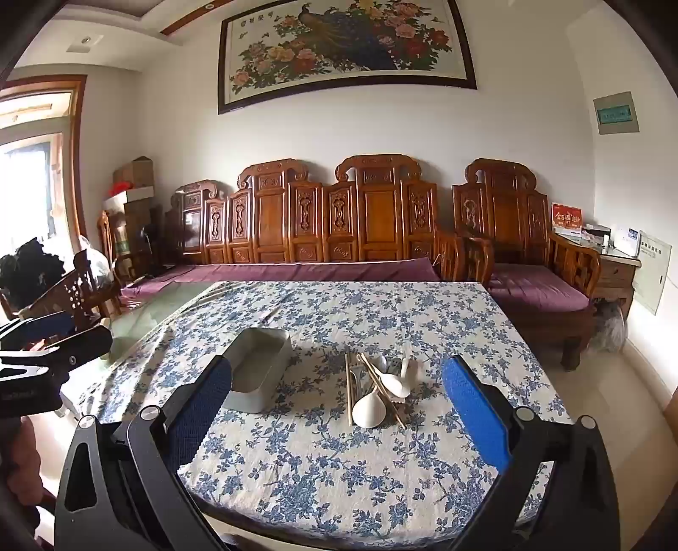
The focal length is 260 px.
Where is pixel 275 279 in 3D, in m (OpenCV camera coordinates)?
(-0.333, -0.038, 1.383)

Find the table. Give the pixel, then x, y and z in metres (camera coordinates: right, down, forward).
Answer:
(487,314), at (0.437, 0.082, 0.667)

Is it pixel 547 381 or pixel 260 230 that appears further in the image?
pixel 260 230

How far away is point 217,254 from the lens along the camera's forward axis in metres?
1.776

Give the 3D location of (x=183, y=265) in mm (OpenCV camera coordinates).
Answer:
(-1228, -168, 1825)

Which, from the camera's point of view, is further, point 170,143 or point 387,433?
point 170,143

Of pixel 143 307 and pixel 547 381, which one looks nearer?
pixel 547 381

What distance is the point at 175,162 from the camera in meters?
1.719

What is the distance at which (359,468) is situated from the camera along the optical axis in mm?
305

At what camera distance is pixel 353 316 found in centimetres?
72.5

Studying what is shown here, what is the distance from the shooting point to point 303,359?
0.561 metres

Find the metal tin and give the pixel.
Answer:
(259, 373)

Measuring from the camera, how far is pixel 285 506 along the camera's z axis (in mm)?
247

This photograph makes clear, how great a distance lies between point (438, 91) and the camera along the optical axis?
1.226 meters

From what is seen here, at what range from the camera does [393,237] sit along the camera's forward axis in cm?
151.9

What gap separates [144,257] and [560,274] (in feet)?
9.459

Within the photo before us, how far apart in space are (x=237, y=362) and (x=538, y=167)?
197.8cm

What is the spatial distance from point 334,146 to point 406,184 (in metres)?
0.521

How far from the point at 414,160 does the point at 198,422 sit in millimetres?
1678
